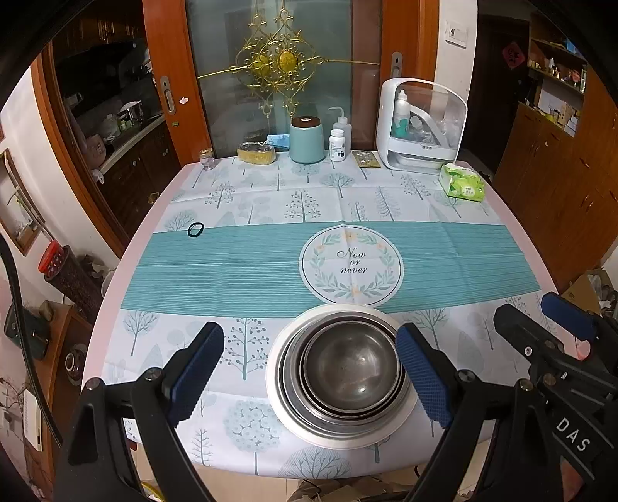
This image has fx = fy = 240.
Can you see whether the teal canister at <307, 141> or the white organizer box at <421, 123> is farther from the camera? Between the white organizer box at <421, 123> and the teal canister at <307, 141>, the one that lies farther from the camera is the teal canister.
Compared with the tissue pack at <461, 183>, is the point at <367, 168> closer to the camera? No.
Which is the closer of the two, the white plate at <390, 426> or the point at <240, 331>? The white plate at <390, 426> and the point at <240, 331> differ in depth, and the closer of them is the white plate at <390, 426>.
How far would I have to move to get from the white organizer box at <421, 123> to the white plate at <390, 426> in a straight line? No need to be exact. Going straight from the white organizer box at <421, 123> to the white plate at <390, 426> covers 696 millimeters.
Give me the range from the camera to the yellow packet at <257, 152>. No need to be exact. The yellow packet at <257, 152> sits 682 millimeters from the camera.
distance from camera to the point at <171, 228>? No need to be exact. From the lens, the point at <171, 228> is about 537 millimeters away.
